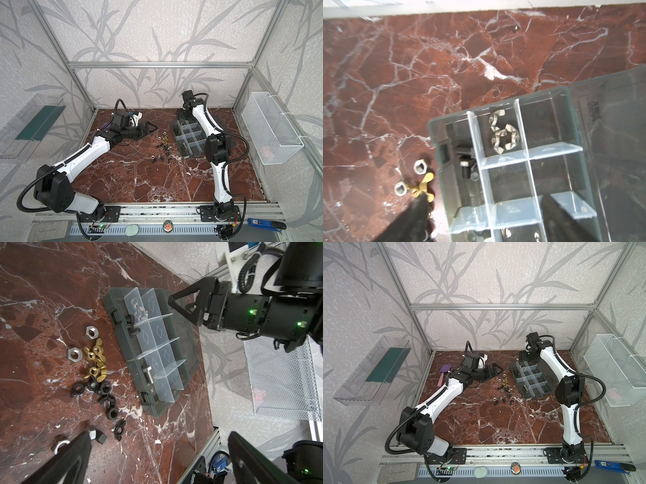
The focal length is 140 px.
Prompt: Depth of the open lid @ 594,111 from the viewer?
Response: 8.4 inches

Prompt: Which is closer to where the photo was taken from, the point at 575,36 or the point at 577,204?
Response: the point at 577,204

Prompt: For this image, determine the depth of the point at 506,84.
Response: 9.2 inches

Prompt: What's the camera depth reading for the point at 549,59?
Response: 8.8 inches

Prompt: What's the z-distance of the point at 530,109 from the camera?
Response: 8.9 inches

